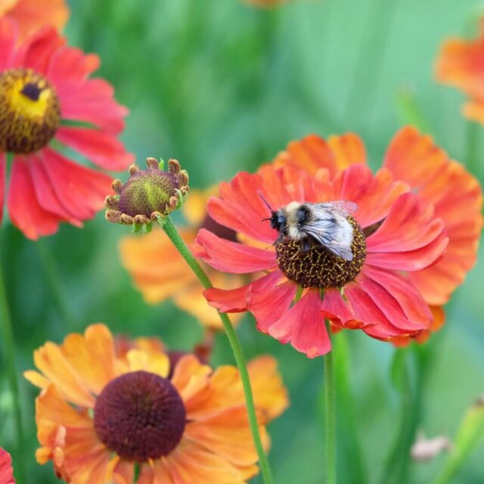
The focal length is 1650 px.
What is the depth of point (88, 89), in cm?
34.1
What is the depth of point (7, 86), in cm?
33.0
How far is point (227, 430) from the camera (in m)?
0.314
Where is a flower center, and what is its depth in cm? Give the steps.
Pixel: (139, 417)
Edge pixels: (97, 398), (182, 433)
Apparent span = sqrt((182 - 97)^2 + (433 - 398)^2) = 92 px
Real span ≈ 1.7 cm
Depth = focal length * real span / apparent span = 1650 * 1.7 / 92 = 30.5 cm
